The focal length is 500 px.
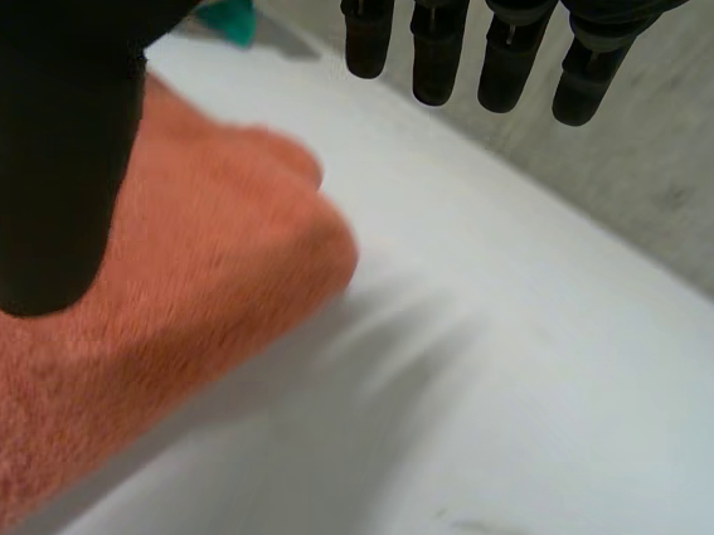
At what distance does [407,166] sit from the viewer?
1.578ft

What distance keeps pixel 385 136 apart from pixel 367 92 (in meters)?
0.150

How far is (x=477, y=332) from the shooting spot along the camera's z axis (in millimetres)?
300

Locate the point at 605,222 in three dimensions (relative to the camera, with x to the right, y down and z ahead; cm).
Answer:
(30.4, -5.6, 61.4)

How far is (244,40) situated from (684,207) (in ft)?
1.747

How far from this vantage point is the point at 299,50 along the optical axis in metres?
0.674

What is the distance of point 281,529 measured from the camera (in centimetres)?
16.1

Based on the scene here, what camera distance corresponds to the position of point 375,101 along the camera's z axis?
63.4cm

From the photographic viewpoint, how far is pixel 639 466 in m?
0.263

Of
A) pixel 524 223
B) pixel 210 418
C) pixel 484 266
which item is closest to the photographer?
pixel 210 418

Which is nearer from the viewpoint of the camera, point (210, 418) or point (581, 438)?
point (210, 418)

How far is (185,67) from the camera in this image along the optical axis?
451 millimetres

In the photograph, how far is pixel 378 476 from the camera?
0.192 meters

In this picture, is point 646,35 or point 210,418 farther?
point 646,35

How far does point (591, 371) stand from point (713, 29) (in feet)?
1.386

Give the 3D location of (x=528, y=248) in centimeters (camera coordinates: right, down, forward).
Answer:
(15.2, -1.7, 44.6)

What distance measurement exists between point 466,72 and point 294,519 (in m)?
0.631
